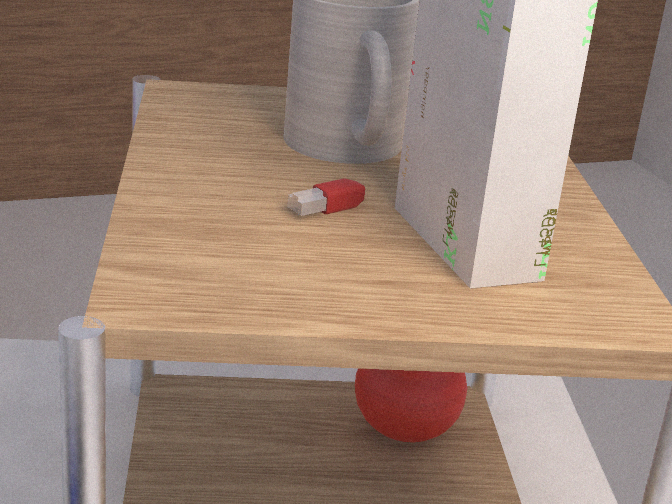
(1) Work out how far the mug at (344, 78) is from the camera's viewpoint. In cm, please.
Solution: 59.3 centimeters.
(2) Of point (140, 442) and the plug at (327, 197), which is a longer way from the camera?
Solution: Point (140, 442).
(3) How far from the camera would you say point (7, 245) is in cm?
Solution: 287.1 centimeters.
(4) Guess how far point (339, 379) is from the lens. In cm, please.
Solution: 85.3 centimeters.
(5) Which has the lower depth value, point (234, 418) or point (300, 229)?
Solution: Point (300, 229).
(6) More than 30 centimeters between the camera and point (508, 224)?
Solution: Yes.
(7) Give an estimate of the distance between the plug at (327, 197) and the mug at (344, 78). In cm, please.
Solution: 8.1 centimeters.
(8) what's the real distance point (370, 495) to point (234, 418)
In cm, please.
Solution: 11.7 centimeters.
